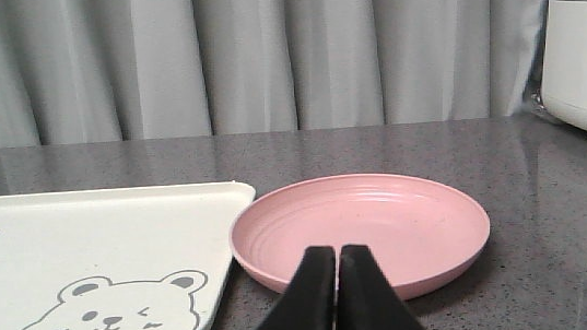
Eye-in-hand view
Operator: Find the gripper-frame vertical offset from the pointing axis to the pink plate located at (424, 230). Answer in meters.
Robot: Go 0.148 meters down.
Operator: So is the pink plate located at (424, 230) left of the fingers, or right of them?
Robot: The answer is right.
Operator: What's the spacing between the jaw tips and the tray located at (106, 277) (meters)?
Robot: That's about 0.339 meters.
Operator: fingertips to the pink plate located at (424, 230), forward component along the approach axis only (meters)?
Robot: Close to 0.287 meters.
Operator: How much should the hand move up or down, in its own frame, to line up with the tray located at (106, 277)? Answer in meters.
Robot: Go 0.162 meters down.
